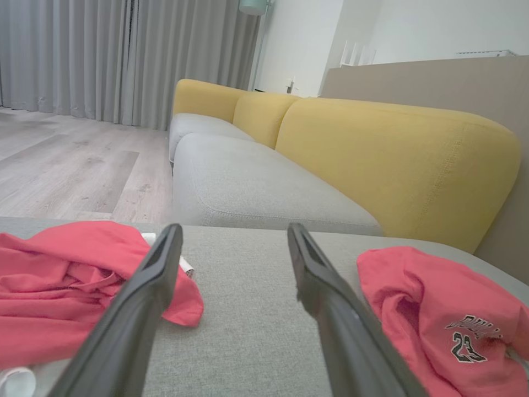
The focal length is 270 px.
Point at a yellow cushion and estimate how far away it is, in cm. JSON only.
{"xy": [420, 161], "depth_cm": 73.2}
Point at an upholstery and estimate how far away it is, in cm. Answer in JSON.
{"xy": [241, 188], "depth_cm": 73.0}
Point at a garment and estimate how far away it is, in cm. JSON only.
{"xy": [26, 291], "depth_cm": 18.8}
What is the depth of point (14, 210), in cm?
107.0
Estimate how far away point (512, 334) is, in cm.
24.2
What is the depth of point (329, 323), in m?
0.069
